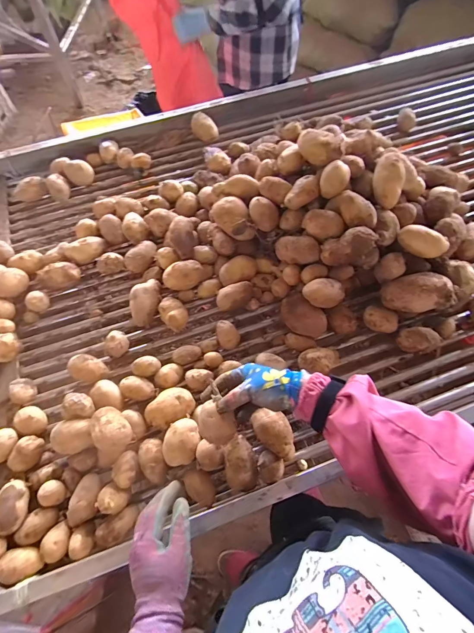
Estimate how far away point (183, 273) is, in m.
0.712
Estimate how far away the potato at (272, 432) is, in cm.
59.3
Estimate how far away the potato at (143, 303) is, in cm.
73.4
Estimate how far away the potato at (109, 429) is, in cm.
58.5
